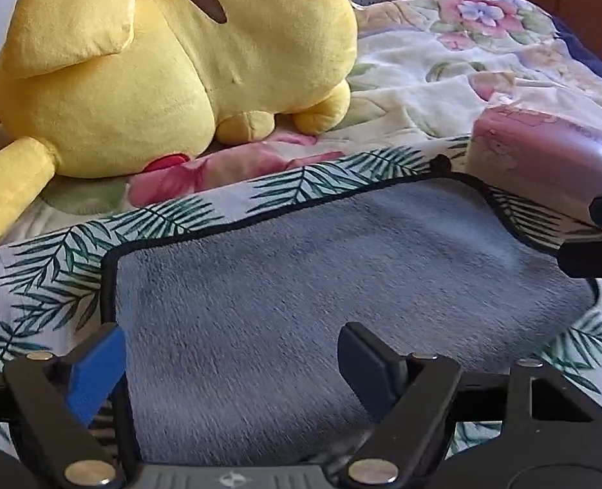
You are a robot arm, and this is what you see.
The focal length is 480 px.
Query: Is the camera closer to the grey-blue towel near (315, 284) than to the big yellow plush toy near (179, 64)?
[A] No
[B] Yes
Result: [B]
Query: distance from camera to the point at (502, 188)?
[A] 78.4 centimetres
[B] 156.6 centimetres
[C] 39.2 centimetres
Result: [C]
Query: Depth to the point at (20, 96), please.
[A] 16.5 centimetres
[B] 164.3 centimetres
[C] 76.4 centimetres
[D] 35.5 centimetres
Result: [D]
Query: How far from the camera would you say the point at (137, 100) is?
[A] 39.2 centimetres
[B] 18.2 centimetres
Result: [A]
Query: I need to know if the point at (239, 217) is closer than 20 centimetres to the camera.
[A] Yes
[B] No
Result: [B]
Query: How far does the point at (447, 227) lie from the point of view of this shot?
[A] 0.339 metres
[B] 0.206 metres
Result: [A]
